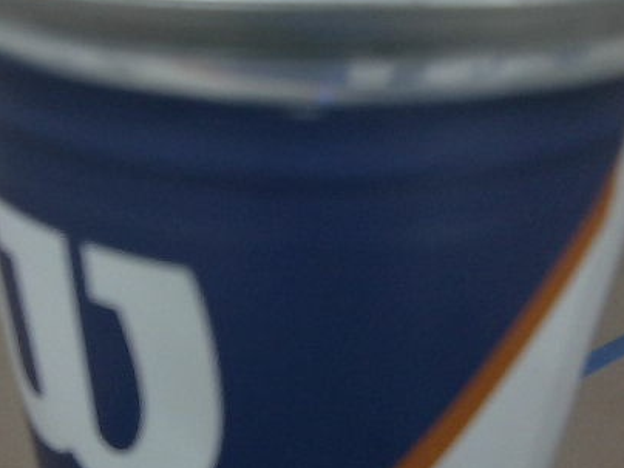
distance from camera to the surface at (175, 390) (metres)? Leave out the unit. Answer: 0.156
Need depth of the surface at (3, 377) from the camera. (in metres) Leave out the unit. Answer: 0.314
What is the depth value of the surface at (96, 388) (metres)? Leave out the unit. Answer: 0.165
Between the surface at (175, 390) and the surface at (156, 0), what's the distance (metres)? Leave out the unit. Answer: 0.091
Estimate how far from the lens the surface at (73, 363) is. (in metres) Leave out the unit. Answer: 0.171
How much is the distance from the surface at (121, 365) to the surface at (144, 25) (metres)? Leave out the unit. Answer: 0.080
how about the surface at (156, 0), is it farther than 0.08m from the camera
Reply YES or NO. Answer: YES
